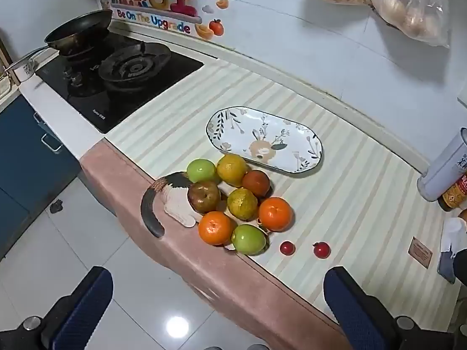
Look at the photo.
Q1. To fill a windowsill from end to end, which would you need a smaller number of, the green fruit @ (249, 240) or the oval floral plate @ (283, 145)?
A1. the oval floral plate

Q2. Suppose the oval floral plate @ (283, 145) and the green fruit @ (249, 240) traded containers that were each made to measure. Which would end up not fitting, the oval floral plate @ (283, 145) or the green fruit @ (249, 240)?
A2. the oval floral plate

